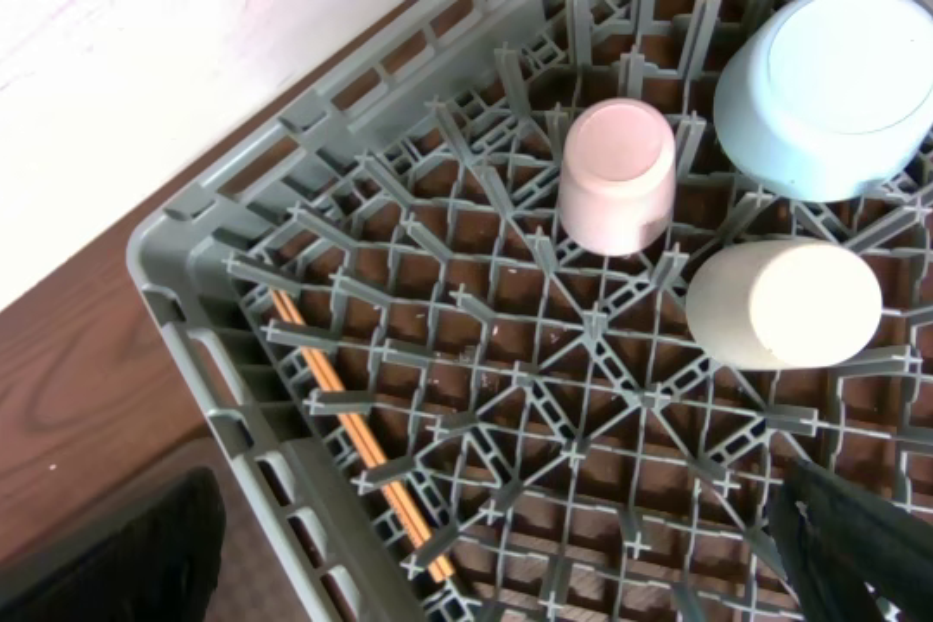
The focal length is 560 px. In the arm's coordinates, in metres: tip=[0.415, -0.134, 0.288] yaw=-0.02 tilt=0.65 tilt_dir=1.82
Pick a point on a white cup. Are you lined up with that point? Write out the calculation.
White cup: at (783, 296)
Spot straight below the gripper: (576, 443)
Gap right in the image ≈ 0.100 m
Gap up in the image ≈ 0.070 m
Image right, in the arm's axes = (cos(yaw), sin(yaw)) = (cos(-0.02), sin(-0.02)) = (1.000, -0.020)
Image up, in the arm's axes = (-sin(yaw), cos(yaw)) = (0.020, 1.000)
Move = gap right × image right + gap up × image up = 0.100 × (1.000, -0.020) + 0.070 × (0.020, 1.000) = (0.101, 0.068) m
Goal = tip + move = (0.415, -0.134) + (0.101, 0.068) = (0.516, -0.066) m
Length of the move = √(0.101² + 0.068²) = 0.122 m
Lined up (within 0.02 m)? 0.122 ≥ 0.02, so no
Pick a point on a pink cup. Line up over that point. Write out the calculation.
Pink cup: at (615, 204)
Spot straight below the gripper: (576, 443)
Gap right in the image ≈ 0.028 m
Gap up in the image ≈ 0.129 m
Image right, in the arm's axes = (cos(yaw), sin(yaw)) = (cos(-0.02), sin(-0.02)) = (1.000, -0.020)
Image up, in the arm's axes = (-sin(yaw), cos(yaw)) = (0.020, 1.000)
Move = gap right × image right + gap up × image up = 0.028 × (1.000, -0.020) + 0.129 × (0.020, 1.000) = (0.031, 0.128) m
Goal = tip + move = (0.415, -0.134) + (0.031, 0.128) = (0.446, -0.006) m
Length of the move = √(0.031² + 0.128²) = 0.132 m
Lined up to begin with (within 0.02 m)? 0.132 ≥ 0.02, so no
